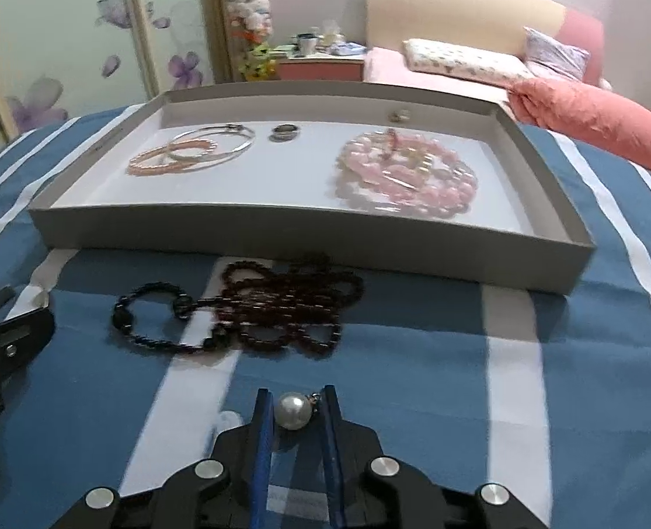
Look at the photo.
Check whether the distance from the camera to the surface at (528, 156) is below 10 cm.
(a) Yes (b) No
b
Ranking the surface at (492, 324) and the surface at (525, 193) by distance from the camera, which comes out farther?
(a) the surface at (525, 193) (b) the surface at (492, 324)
a
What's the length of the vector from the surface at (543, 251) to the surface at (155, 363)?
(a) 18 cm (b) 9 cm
a
